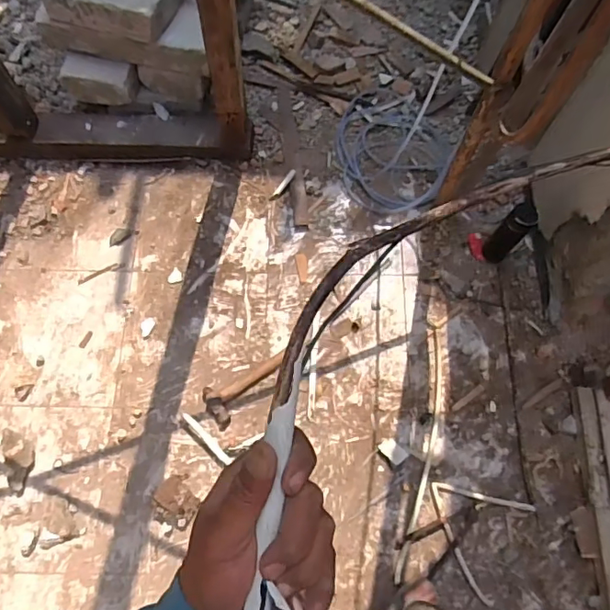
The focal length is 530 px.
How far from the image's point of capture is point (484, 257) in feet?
4.90

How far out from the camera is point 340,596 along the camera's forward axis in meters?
1.23

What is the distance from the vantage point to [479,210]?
61.36 inches

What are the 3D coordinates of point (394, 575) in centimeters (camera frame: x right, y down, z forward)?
(21.2, 64.2, 125.2)

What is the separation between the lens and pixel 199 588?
11.25 inches

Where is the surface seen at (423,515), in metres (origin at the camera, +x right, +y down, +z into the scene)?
(0.289, 0.516, 1.291)

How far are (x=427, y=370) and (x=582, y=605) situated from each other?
640mm

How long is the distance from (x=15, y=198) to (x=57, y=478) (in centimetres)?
83.0

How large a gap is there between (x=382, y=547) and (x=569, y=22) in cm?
118.0

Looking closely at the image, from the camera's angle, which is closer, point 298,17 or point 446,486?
point 446,486

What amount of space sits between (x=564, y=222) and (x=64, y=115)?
146.6cm

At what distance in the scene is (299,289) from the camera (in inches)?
58.50

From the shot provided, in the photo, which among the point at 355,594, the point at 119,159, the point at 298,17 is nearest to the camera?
the point at 355,594

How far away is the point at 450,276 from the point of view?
4.880ft

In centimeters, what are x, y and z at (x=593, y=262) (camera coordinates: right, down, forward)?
(67.1, -10.0, 123.0)

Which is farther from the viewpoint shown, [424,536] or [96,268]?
[96,268]

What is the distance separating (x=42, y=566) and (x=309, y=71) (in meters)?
1.61

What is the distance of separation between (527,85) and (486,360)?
687 mm

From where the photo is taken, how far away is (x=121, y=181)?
160.6 centimetres

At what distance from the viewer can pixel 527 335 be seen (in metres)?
1.43

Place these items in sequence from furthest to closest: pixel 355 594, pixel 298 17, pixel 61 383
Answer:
pixel 298 17
pixel 61 383
pixel 355 594

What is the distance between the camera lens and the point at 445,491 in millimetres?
1304

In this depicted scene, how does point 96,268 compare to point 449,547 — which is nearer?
point 449,547
